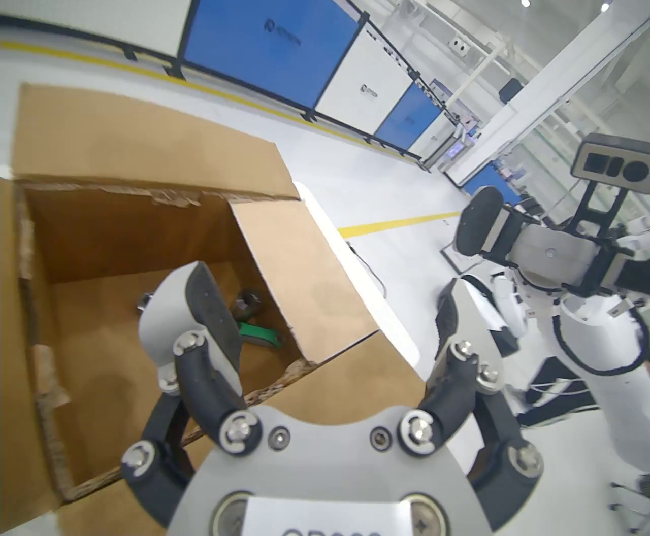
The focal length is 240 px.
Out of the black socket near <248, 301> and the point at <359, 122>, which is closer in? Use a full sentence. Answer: Looking at the black socket near <248, 301> and the point at <359, 122>, what sits nearer the lens is the black socket near <248, 301>.
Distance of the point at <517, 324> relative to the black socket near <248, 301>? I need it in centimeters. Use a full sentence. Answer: The distance of the black socket near <248, 301> from the point at <517, 324> is about 215.4 centimeters.
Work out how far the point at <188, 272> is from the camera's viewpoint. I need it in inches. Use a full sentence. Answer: The point at <188, 272> lies at roughly 3.7 inches from the camera.
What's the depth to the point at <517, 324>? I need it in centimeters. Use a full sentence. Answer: Relative to the camera, the point at <517, 324> sits at a depth of 181.1 centimeters.
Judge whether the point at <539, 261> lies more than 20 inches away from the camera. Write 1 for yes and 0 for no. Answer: 0
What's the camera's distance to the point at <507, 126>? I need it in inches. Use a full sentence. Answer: In camera coordinates, the point at <507, 126> has a depth of 174.2 inches.
